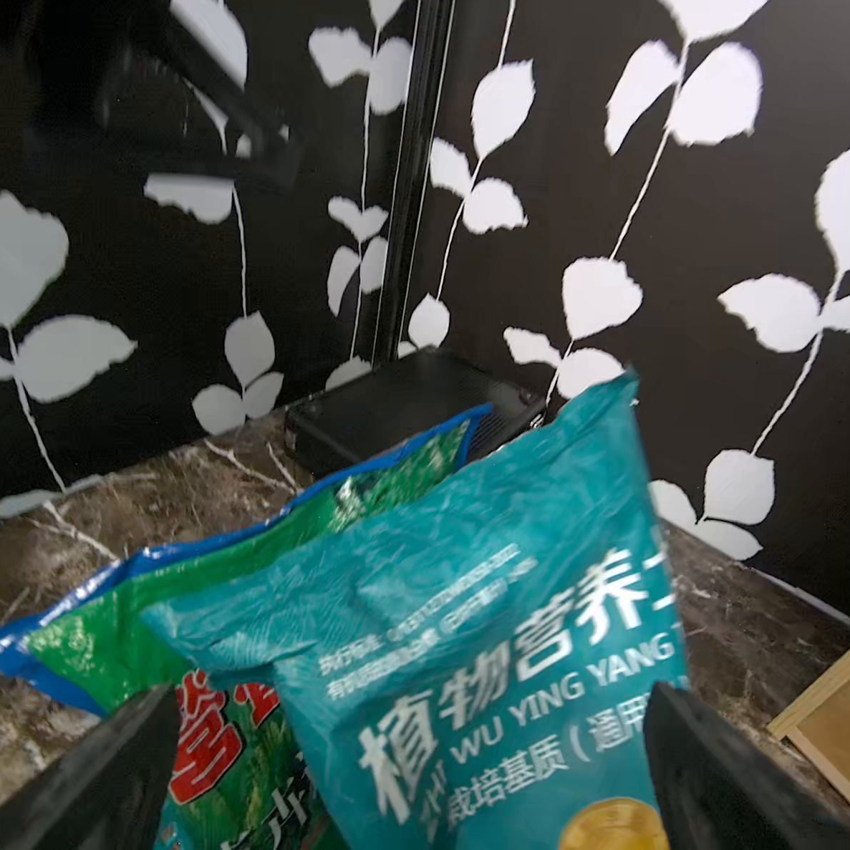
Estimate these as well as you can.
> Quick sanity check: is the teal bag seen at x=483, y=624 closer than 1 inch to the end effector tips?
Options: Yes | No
No
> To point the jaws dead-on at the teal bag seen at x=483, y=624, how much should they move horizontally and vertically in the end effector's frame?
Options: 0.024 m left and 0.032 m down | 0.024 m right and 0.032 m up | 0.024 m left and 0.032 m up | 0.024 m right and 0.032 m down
0.024 m right and 0.032 m down
